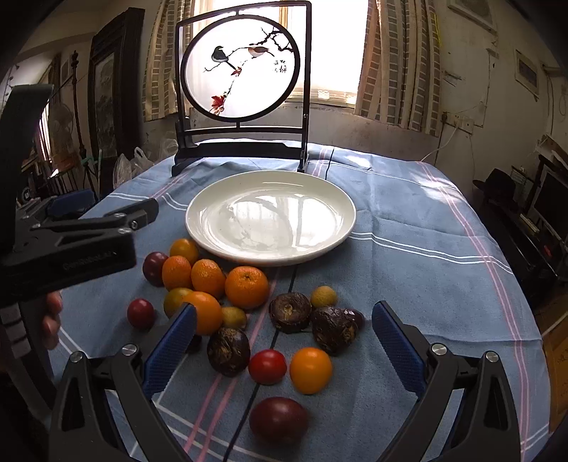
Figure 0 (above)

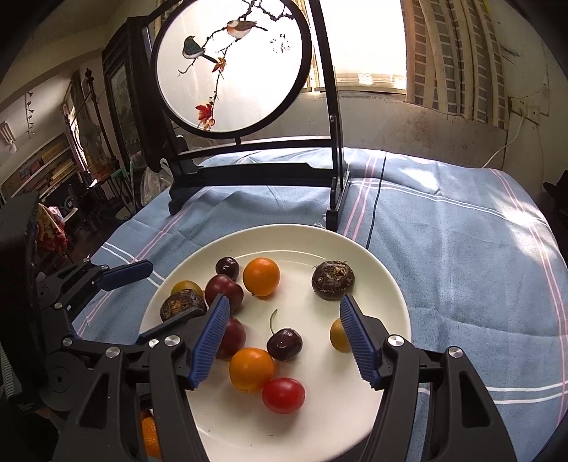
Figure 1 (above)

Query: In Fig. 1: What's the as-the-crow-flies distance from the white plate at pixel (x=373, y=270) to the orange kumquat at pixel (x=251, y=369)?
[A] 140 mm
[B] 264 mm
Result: [A]
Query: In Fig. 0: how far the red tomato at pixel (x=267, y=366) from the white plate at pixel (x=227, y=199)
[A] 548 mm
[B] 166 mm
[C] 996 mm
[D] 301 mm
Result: [D]
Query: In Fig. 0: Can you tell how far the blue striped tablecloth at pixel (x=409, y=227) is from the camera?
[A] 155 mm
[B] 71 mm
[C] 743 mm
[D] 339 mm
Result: [D]
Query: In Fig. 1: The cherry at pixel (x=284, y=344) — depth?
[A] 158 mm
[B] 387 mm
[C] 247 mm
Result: [A]
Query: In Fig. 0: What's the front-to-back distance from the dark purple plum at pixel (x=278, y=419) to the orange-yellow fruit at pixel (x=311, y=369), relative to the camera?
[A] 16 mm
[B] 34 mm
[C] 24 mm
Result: [B]
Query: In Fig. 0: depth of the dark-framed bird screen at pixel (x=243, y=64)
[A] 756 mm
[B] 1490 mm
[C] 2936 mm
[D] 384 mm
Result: [D]
